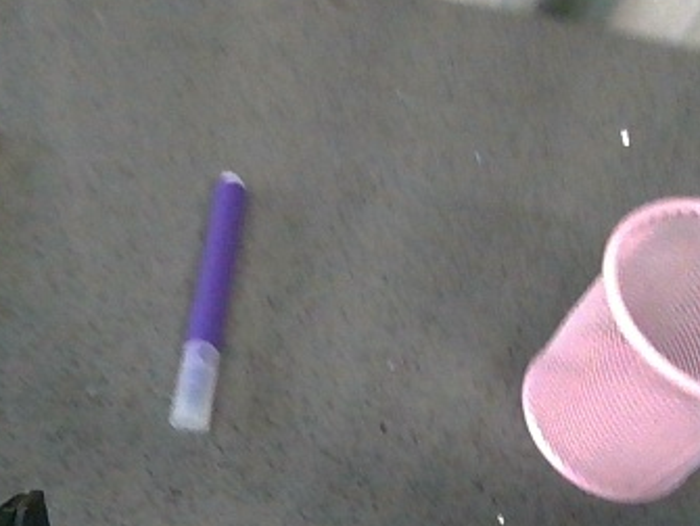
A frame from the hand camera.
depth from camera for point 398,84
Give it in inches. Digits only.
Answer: 18.8
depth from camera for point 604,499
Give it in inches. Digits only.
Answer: 13.5
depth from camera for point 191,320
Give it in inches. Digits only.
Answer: 14.1
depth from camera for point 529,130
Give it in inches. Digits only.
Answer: 18.7
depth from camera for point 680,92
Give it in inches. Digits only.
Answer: 20.5
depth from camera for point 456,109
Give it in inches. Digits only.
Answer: 18.7
